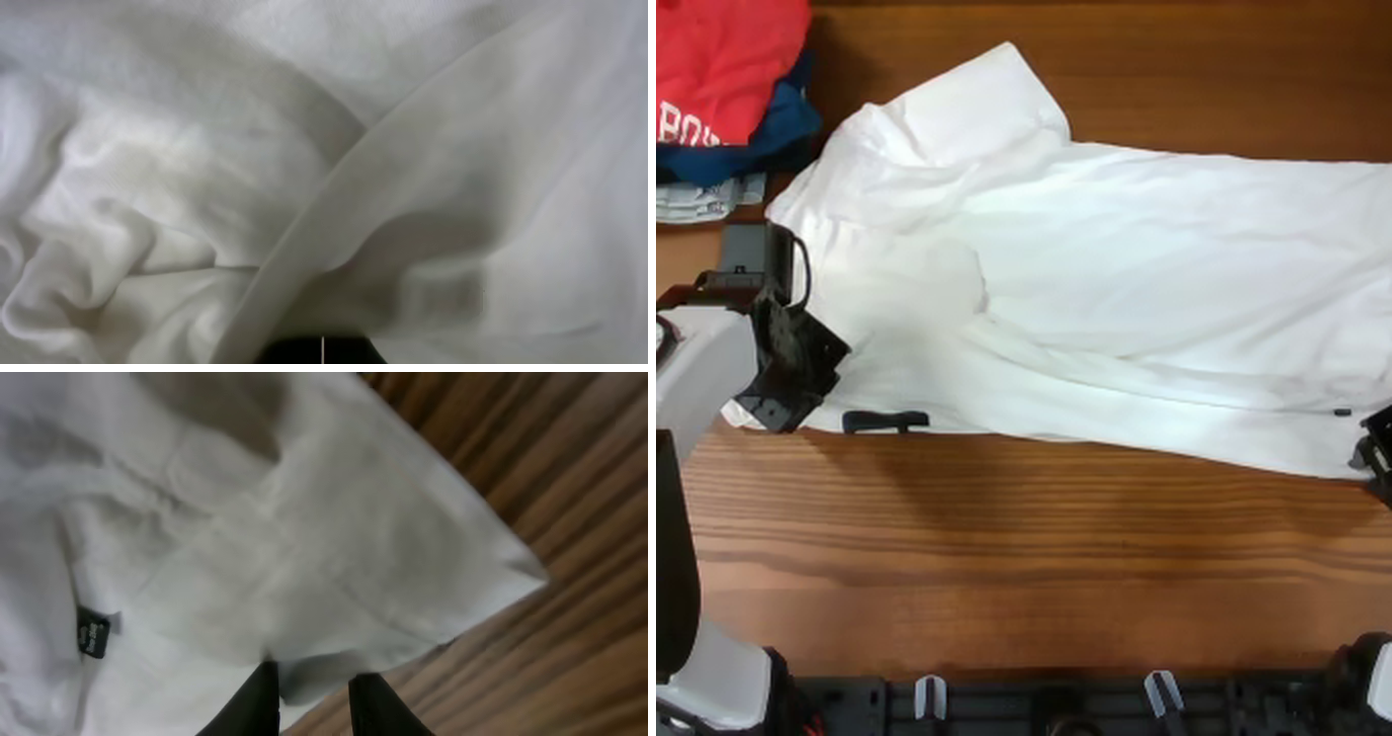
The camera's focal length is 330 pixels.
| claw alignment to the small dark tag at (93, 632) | 70 millimeters to the left; 7 millimeters up |
